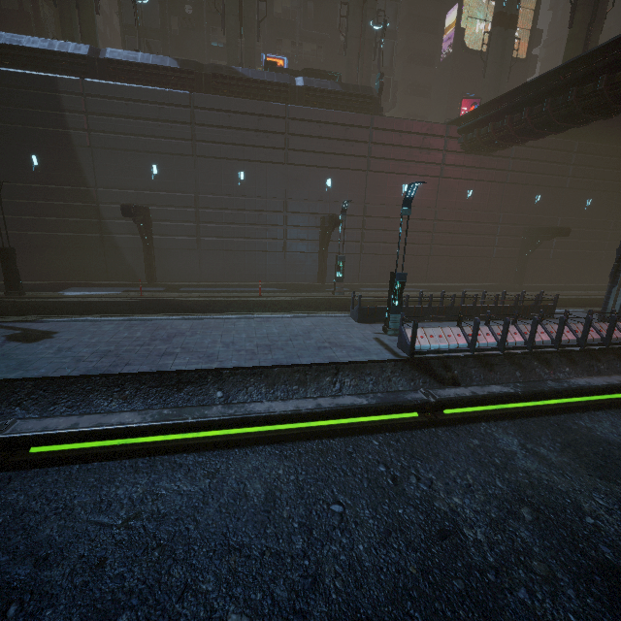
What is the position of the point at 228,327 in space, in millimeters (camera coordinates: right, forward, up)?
(-3315, 12555, -687)

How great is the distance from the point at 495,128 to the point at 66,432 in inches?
1023

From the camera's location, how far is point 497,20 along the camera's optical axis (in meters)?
26.0

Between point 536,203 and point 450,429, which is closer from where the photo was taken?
point 450,429

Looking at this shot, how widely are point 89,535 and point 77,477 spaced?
1.59 metres

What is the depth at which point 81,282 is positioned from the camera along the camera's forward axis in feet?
66.5

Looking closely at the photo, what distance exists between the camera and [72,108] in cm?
1823

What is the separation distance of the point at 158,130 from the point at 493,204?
2551 cm

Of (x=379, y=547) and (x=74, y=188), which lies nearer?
(x=379, y=547)

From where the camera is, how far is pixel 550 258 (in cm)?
2803

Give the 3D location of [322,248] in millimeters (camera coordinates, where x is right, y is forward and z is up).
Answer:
(900, 23047, 4573)

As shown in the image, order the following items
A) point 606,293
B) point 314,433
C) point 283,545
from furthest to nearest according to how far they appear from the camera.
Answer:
point 606,293
point 314,433
point 283,545

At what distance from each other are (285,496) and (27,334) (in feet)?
36.1

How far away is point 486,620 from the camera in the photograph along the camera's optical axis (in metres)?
4.22

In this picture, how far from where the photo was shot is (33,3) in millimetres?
25016

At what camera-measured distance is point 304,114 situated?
821 inches

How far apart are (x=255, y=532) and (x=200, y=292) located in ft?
50.9

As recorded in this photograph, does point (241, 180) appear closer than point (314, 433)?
No

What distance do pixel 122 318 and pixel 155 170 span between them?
1179cm

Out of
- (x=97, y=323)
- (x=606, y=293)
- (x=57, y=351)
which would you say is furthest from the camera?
(x=606, y=293)

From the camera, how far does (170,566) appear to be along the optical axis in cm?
473

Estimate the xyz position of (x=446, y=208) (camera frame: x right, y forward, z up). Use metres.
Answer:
(10.94, 24.91, 8.21)

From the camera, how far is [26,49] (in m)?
17.6
